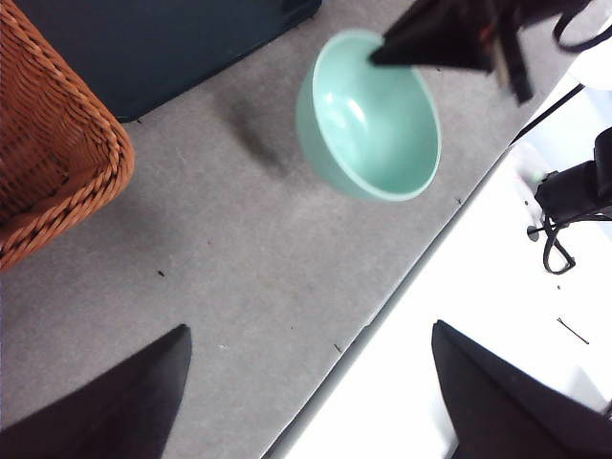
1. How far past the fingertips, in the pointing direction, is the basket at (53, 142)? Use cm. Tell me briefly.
19.6cm from the fingertips.
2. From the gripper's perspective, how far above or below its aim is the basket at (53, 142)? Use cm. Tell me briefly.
2.2cm up in the tool frame.
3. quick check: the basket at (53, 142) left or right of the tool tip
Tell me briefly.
Left, judging by the image.
